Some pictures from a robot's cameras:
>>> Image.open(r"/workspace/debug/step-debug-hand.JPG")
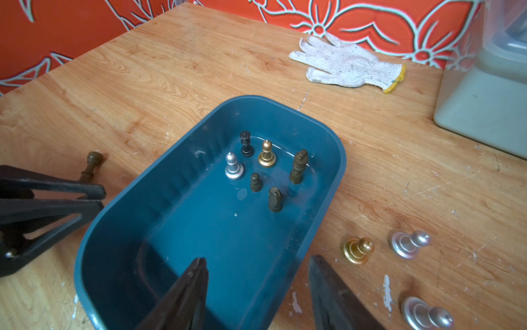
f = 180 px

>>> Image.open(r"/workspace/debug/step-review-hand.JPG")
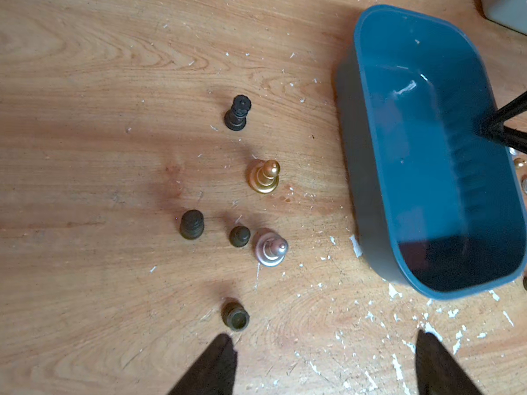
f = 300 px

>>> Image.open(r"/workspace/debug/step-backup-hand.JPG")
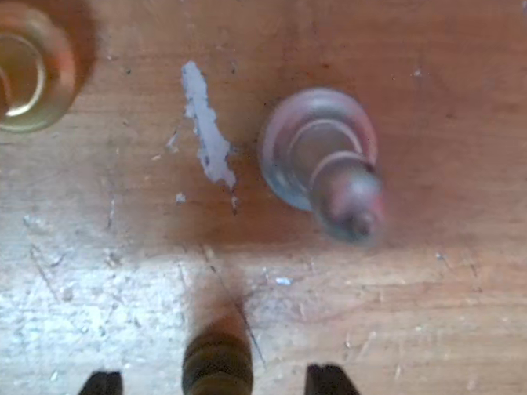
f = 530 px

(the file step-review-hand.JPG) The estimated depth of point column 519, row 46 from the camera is 15.3 inches.
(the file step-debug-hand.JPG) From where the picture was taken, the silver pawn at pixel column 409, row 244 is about 7.3 inches away.
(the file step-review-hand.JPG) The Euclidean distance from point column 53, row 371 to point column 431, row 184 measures 13.2 inches.
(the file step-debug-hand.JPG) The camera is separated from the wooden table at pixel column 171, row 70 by 16.1 inches.
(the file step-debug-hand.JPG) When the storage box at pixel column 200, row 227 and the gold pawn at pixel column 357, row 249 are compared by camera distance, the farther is the storage box.
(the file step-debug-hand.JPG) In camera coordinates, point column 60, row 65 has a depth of 17.5 inches.
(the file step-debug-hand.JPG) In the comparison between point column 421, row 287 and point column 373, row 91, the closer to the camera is point column 421, row 287.
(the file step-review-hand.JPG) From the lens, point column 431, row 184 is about 11.7 inches away.
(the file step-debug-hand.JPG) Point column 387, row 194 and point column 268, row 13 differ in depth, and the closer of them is point column 387, row 194.
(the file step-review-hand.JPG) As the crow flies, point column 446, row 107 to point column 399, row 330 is 9.4 inches.
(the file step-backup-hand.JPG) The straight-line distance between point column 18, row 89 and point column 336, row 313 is 3.5 inches.
